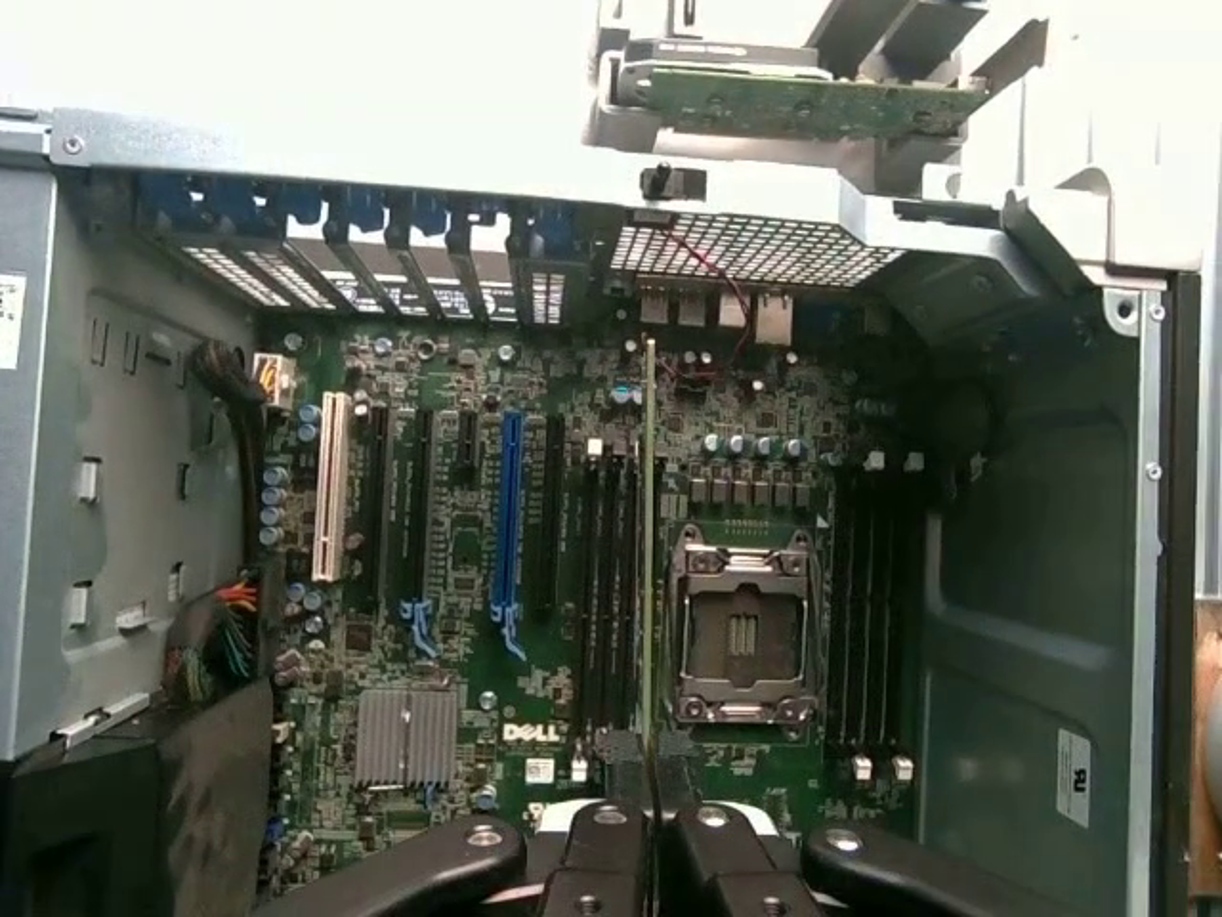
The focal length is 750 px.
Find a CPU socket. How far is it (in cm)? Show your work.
Position in the image: (745, 602)
Edge pixels: (744, 549), (744, 723)
Size in pixels = 723 - 549 = 174 px
Actual size: about 8.4 cm
Distance = focal length * actual size / size in pixels = 750 * 8.4 / 174 = 36.2 cm
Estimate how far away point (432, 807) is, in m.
0.351
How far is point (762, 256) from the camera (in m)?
0.303
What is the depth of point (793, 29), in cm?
39.2
